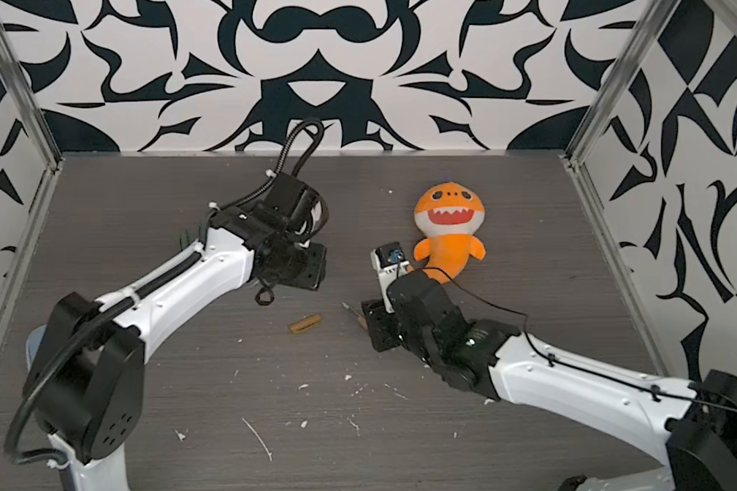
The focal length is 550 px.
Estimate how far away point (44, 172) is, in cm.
128.5
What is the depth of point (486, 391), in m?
0.615
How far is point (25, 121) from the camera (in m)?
1.190
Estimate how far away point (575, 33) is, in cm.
107.3
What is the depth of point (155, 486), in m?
0.810
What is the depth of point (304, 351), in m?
0.943
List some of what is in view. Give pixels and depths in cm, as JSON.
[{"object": "orange shark plush toy", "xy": [448, 215], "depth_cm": 103.0}]
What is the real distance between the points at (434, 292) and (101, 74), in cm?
82.7
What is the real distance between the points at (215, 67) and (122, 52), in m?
0.184
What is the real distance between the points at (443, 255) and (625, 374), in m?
0.521
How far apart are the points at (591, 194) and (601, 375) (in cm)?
84.0
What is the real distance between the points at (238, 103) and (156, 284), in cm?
72.7
